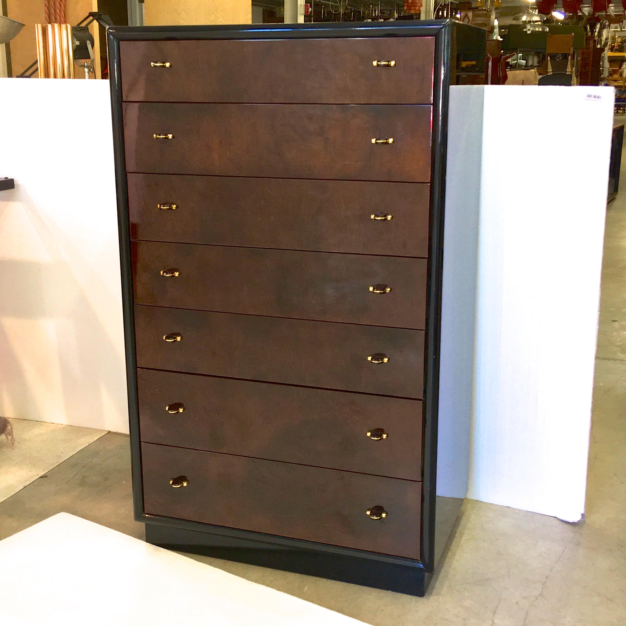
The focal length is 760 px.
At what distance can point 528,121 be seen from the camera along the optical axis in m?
2.18

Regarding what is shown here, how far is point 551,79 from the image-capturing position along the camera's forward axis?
292cm

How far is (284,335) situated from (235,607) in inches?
28.6

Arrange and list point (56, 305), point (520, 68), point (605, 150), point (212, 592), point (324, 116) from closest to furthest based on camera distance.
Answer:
point (212, 592) < point (324, 116) < point (605, 150) < point (56, 305) < point (520, 68)

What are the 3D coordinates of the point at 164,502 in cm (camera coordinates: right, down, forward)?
(-43, 54, 219)

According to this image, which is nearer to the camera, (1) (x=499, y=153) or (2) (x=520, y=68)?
(1) (x=499, y=153)

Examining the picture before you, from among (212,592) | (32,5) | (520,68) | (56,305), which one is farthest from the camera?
(520,68)

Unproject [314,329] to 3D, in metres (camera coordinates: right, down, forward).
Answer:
(0.00, 0.04, 1.92)

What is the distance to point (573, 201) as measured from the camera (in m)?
2.20

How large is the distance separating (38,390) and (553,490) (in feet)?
6.80

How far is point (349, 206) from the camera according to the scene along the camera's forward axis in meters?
1.81

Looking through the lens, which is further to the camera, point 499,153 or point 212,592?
point 499,153

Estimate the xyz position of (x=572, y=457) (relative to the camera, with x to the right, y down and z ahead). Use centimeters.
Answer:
(81, 45, 238)

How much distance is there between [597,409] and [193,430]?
1.88 meters

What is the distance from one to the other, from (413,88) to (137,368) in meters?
1.05

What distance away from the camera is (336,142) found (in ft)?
5.83

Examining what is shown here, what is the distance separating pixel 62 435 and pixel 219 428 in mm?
1253

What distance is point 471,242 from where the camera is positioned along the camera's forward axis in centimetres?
221

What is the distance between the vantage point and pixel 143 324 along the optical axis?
2070 mm

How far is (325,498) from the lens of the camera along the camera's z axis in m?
2.02

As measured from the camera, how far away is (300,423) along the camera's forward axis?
1.99 metres

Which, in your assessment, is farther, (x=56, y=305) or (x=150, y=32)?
(x=56, y=305)

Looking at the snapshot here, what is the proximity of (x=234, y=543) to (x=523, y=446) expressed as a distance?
971mm
